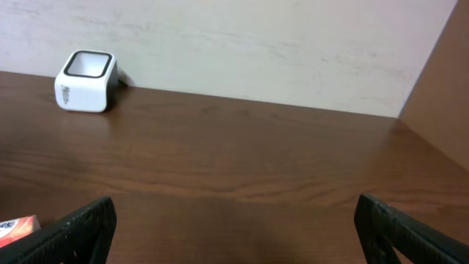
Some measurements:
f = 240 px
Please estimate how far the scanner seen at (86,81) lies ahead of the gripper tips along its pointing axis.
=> 0.352 meters.
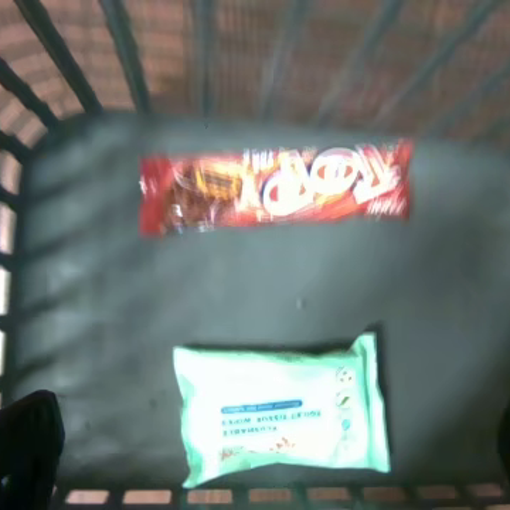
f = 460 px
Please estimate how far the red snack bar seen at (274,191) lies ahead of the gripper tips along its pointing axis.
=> 0.211 meters.
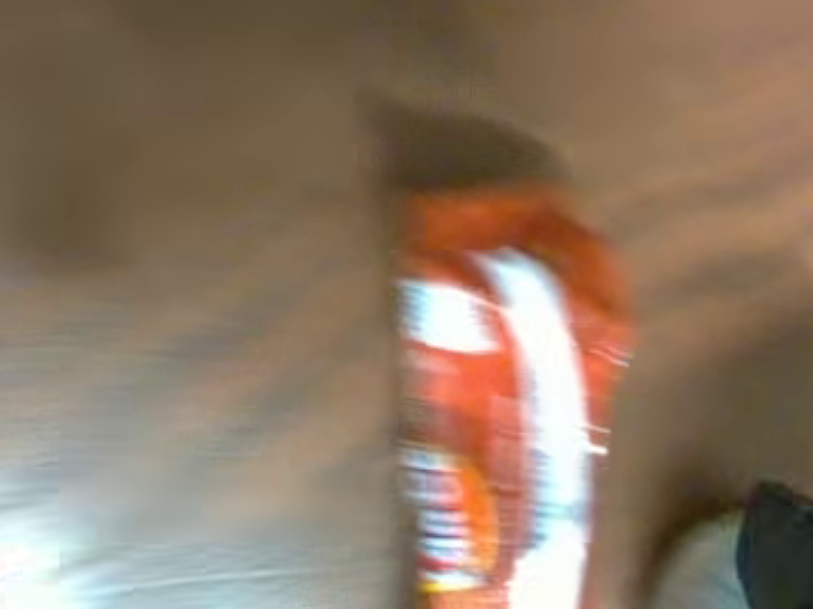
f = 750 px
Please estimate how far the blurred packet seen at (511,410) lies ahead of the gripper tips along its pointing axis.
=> 0.062 meters.
